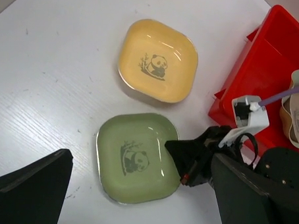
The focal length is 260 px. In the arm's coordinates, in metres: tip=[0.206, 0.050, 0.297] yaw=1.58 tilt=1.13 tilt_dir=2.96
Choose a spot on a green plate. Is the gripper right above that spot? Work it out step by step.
Green plate: at (136, 157)
Spot straight below the gripper: (82, 172)
Error right in the image: about 0.089 m
Error up in the image: about 0.026 m
Image right, in the arm's axes = (cos(yaw), sin(yaw)) = (cos(1.58), sin(1.58)) = (-0.009, 1.000)
Image up, in the arm's axes = (-sin(yaw), cos(yaw)) = (-1.000, -0.009)
Move = error right * image right + error up * image up = 0.089 * (-0.009, 1.000) + 0.026 * (-1.000, -0.009) = (-0.027, 0.089) m
Goal = tip + move = (0.206, 0.050) + (-0.027, 0.089) = (0.179, 0.139) m
Distance to move = sqrt((-0.027)^2 + 0.089^2) = 0.093 m
Lined up (within 0.02 m)? 0.093 >= 0.02, so no
